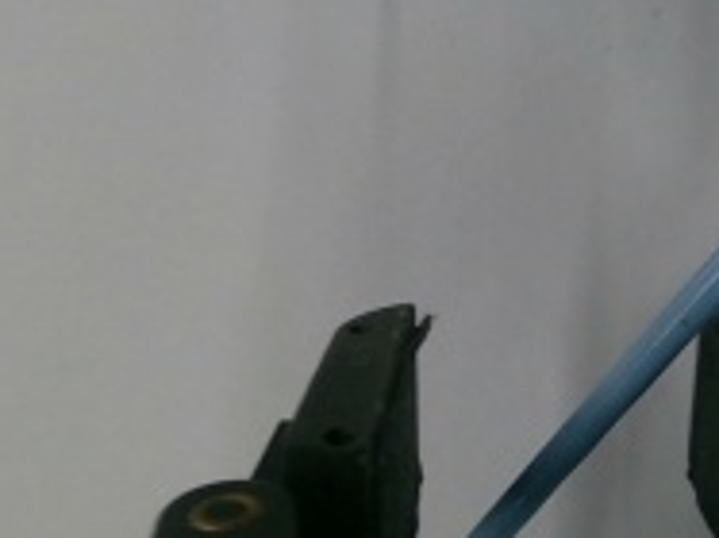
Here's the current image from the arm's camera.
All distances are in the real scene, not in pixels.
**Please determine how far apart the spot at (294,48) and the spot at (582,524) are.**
118 millimeters

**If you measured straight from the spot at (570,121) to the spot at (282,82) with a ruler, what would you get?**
72 millimeters

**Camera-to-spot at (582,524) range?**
124 millimeters

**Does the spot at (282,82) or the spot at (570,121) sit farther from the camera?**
the spot at (282,82)

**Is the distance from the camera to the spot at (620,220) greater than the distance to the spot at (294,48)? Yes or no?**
no

